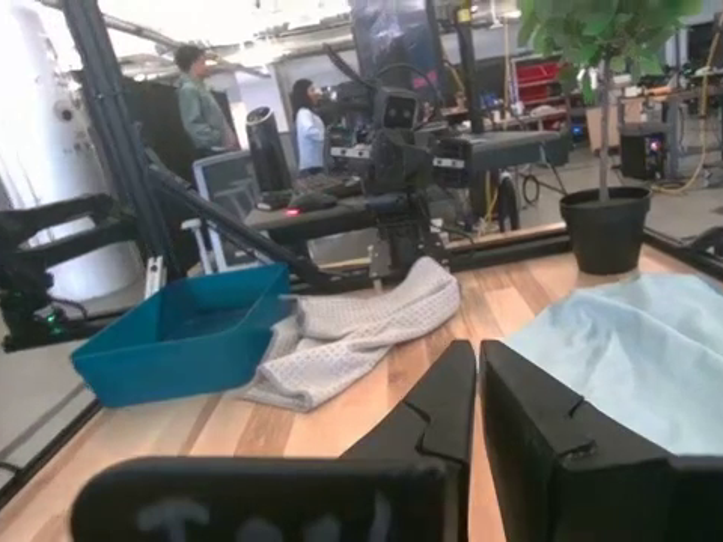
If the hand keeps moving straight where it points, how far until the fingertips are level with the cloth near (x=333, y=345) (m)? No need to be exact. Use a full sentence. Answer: Along the tool axis, the cloth near (x=333, y=345) sits beyond the tool tip by 0.37 m.
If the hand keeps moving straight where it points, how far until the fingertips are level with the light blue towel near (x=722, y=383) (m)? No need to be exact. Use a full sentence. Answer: Along the tool axis, the light blue towel sits beyond the tool tip by 0.22 m.
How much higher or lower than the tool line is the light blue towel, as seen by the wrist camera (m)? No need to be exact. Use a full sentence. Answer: In the wrist camera image, the vertical offset of the light blue towel from the gripper's pointing line is 0.15 m down.
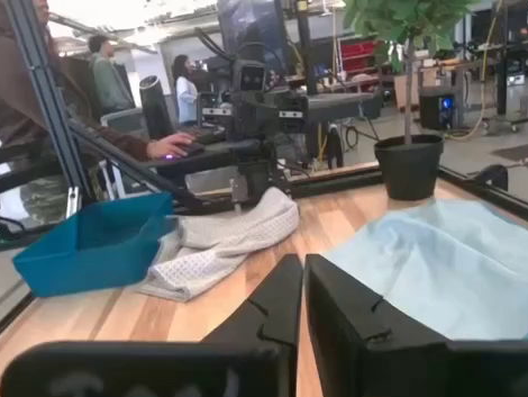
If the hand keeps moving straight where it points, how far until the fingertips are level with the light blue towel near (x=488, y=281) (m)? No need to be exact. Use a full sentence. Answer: Along the tool axis, the light blue towel sits beyond the tool tip by 0.22 m.
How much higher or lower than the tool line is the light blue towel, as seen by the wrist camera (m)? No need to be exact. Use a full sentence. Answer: In the wrist camera image, the vertical offset of the light blue towel from the gripper's pointing line is 0.15 m down.
